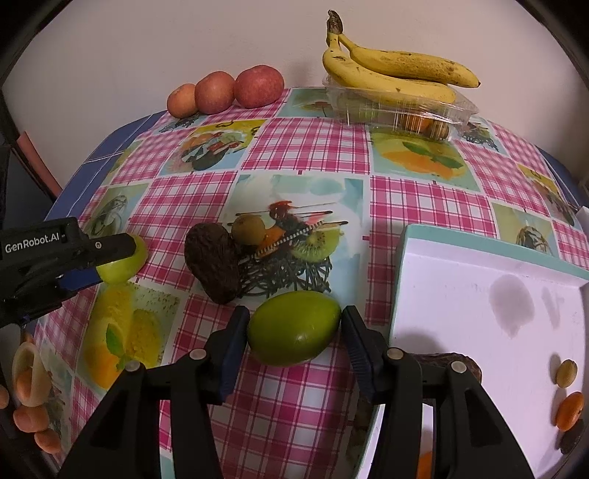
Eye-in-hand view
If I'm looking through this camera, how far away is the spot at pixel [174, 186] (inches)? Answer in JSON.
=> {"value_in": 8.6}
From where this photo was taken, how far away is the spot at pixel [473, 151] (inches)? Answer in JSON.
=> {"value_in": 7.9}
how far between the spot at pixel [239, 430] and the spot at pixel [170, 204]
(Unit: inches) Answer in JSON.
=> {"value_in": 8.3}
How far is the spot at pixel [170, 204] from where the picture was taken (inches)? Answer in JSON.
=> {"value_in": 8.1}
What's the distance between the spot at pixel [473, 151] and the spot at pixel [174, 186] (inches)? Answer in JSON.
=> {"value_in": 14.6}
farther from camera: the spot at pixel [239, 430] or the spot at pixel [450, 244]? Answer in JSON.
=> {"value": "spot at pixel [450, 244]"}
